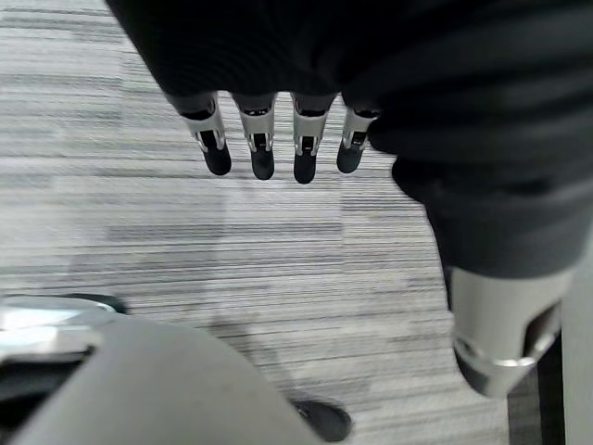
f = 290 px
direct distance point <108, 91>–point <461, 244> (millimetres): 656
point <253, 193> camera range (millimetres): 574
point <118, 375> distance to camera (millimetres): 174
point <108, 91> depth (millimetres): 526
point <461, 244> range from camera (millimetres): 72
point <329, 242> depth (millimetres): 605
